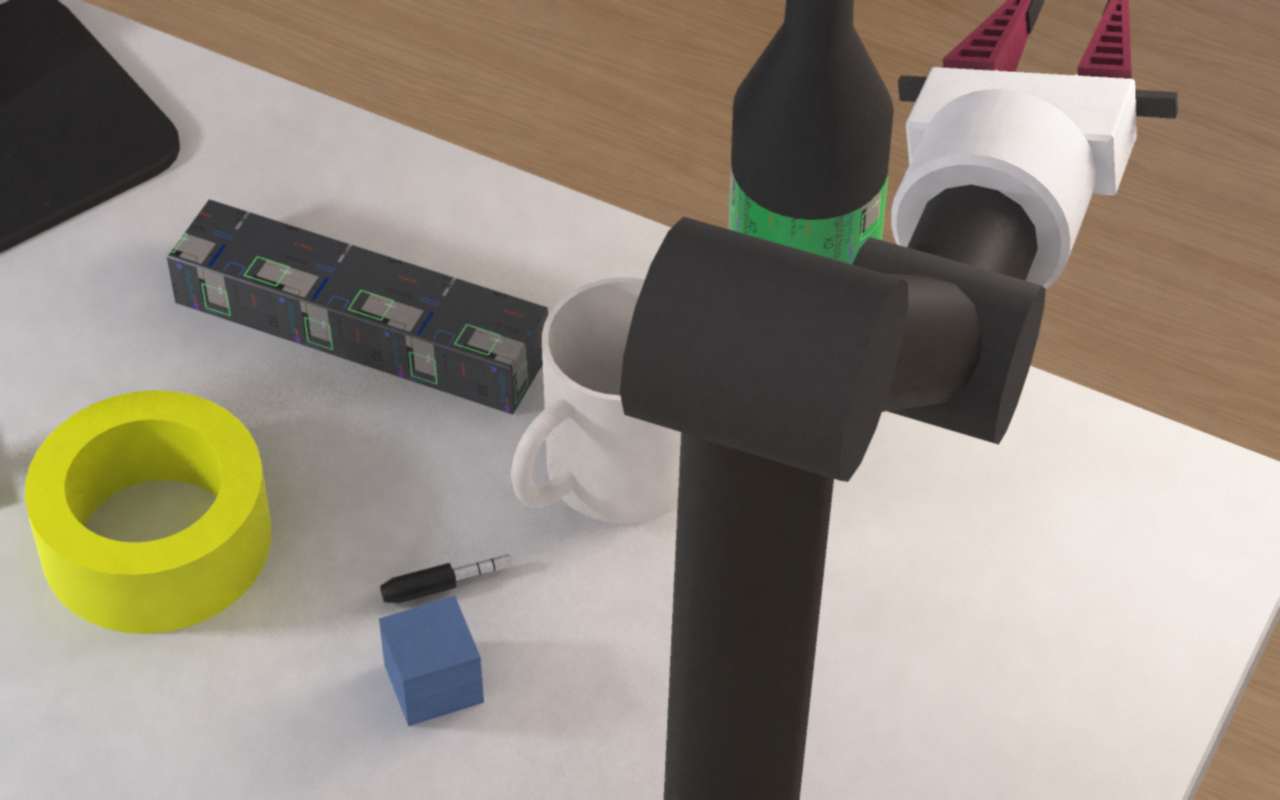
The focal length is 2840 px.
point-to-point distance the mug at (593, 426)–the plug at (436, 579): 11 centimetres
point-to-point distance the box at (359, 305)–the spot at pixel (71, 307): 17 centimetres
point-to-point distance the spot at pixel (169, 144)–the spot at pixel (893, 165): 132 centimetres
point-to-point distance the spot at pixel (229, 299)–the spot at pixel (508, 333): 15 centimetres
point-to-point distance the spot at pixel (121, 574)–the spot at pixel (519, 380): 24 centimetres
